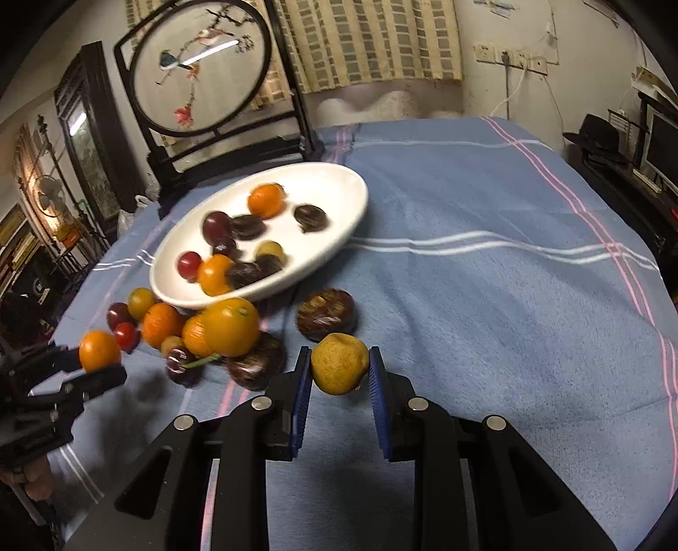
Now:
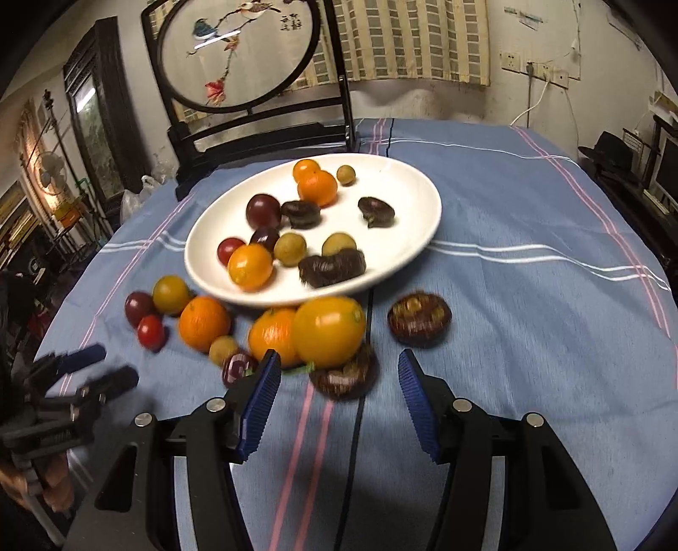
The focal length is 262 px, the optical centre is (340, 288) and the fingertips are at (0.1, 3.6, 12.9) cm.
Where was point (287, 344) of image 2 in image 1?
[204, 339]
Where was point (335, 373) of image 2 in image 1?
[240, 364]
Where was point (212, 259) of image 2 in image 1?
[173, 271]
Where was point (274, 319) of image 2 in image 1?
[198, 318]
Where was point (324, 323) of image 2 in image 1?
[219, 319]
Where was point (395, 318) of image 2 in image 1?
[300, 314]
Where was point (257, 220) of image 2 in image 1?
[211, 235]
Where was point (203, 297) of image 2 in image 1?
[159, 304]
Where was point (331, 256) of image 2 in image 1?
[254, 262]
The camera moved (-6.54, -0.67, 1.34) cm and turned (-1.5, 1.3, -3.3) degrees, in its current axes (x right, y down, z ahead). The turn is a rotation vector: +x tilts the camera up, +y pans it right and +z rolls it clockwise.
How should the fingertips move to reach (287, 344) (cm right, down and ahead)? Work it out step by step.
Match in image 1: (204, 339)
Lens distortion: too large to triangulate
Depth by eye ~ 14.3 cm
Right of the camera ~ -3.0 cm
Down from the camera ~ 3.2 cm
From the fingertips = (right, down, depth) - fingertips = (-3.0, 3.2, 14.3) - (0.1, 3.6, 12.9) = (-3.1, -0.4, 1.4) cm
Between the fingers? maybe
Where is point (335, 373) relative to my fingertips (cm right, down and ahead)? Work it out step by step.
Match in image 1: (240, 364)
Lens distortion: too large to triangulate
Depth by eye ~ 13.6 cm
Right of the camera ~ -0.2 cm
Down from the camera ~ 4.6 cm
From the fingertips = (right, down, depth) - fingertips = (-0.2, 4.6, 13.6) - (0.1, 3.6, 12.9) = (-0.3, 1.0, 0.7) cm
Between the fingers? maybe
